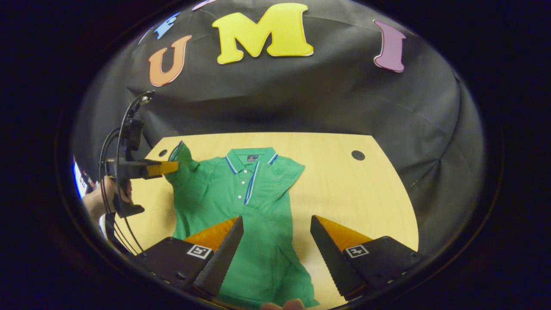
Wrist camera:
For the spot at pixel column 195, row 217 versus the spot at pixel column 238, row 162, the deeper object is the spot at pixel column 238, row 162.
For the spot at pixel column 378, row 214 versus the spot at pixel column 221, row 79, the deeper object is the spot at pixel column 221, row 79.
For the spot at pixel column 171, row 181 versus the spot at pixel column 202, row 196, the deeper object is the spot at pixel column 202, row 196.
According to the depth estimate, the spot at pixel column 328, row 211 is 0.30 m from the camera.
